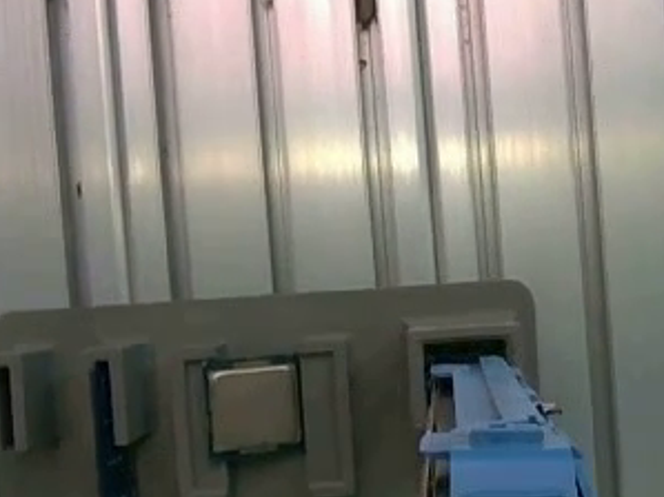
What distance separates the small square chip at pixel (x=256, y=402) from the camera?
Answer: 32.9 centimeters
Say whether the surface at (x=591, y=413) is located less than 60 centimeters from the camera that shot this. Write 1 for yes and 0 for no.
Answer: 1
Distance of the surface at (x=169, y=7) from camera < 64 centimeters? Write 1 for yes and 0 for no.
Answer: 1
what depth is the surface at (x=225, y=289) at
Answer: 34.9 centimeters
